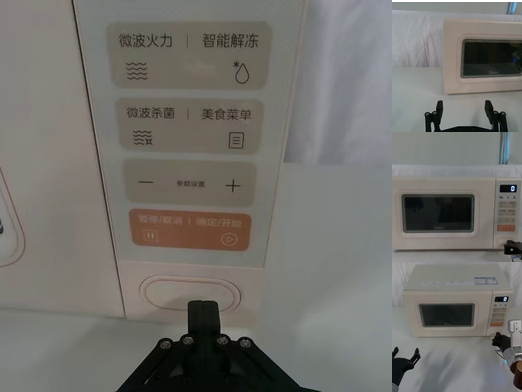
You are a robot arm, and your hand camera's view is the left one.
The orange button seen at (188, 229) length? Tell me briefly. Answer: close to 59mm
